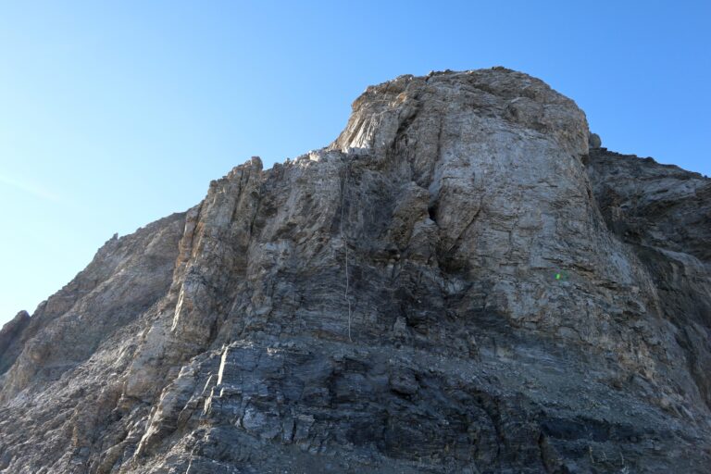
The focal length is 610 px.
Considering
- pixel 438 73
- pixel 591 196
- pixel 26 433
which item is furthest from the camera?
pixel 438 73

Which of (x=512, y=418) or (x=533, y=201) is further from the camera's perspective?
(x=533, y=201)

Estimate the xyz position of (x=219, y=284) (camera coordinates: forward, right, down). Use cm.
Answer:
(2628, -580, 204)

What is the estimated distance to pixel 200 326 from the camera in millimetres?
24703

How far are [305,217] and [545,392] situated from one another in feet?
40.2

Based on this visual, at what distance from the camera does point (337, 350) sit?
73.5 feet

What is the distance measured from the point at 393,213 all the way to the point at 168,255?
17240 mm

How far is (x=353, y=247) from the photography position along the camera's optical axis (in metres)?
26.6

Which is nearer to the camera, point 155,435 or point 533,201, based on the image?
point 155,435

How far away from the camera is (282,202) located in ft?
92.4

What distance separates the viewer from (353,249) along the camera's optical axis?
87.1 ft

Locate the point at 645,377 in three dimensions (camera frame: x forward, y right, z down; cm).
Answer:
(2591, 1223, 591)

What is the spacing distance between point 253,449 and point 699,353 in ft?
77.0

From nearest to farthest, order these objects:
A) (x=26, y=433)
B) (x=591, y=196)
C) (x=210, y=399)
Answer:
(x=210, y=399) < (x=26, y=433) < (x=591, y=196)

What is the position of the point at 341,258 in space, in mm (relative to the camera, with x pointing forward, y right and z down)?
(25906, -605, 917)

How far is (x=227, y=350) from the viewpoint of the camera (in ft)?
70.8

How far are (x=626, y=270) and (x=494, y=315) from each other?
27.5ft

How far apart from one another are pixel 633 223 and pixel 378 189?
679 inches

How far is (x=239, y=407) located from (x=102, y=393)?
859 centimetres

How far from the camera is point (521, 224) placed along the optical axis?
29406 mm

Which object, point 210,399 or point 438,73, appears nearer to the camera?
point 210,399

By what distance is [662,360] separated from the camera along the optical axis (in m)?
27.4

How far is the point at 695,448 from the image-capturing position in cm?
2252
